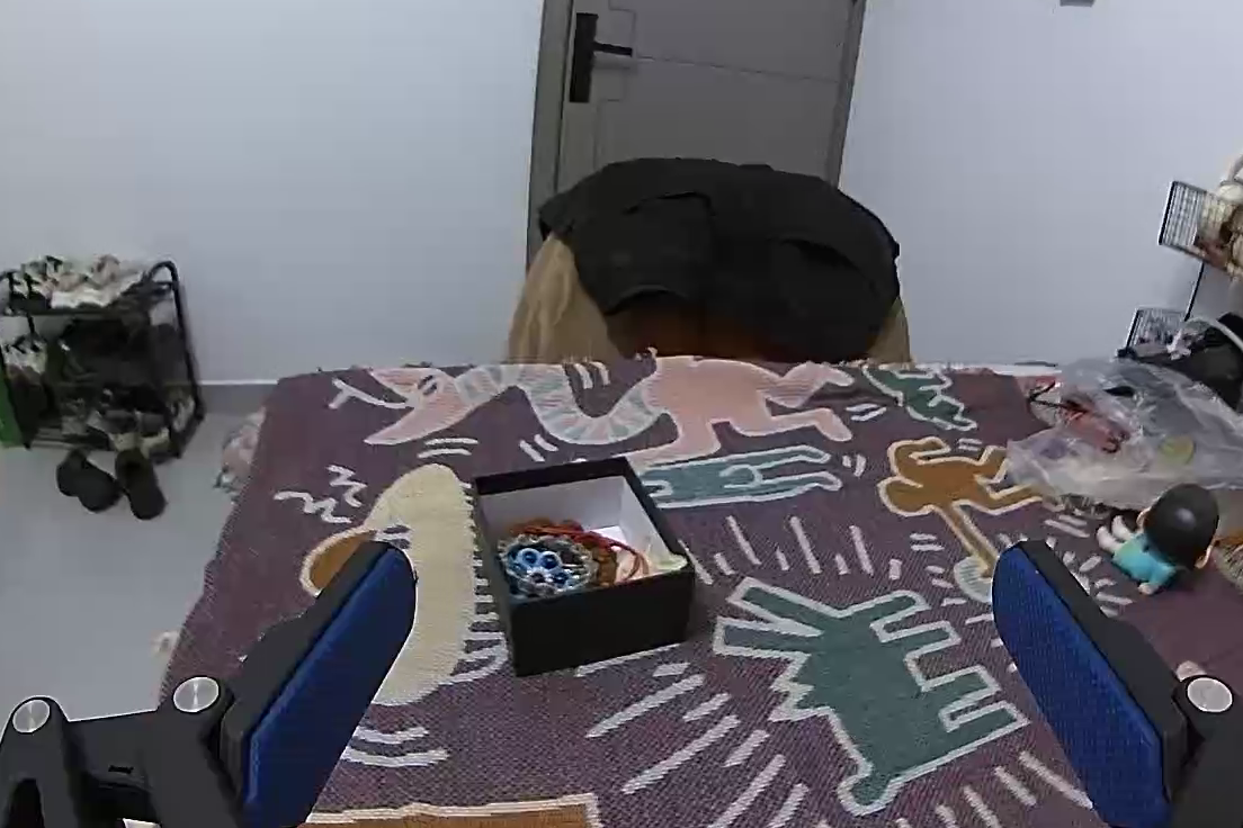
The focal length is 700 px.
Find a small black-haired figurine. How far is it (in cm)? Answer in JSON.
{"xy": [1168, 536], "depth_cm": 41.9}
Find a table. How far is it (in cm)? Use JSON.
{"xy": [783, 754], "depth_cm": 31.4}
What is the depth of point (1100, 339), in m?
1.093
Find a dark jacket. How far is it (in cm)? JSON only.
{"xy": [727, 246], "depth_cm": 89.7}
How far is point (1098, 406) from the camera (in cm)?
58.3
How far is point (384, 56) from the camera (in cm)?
149.8
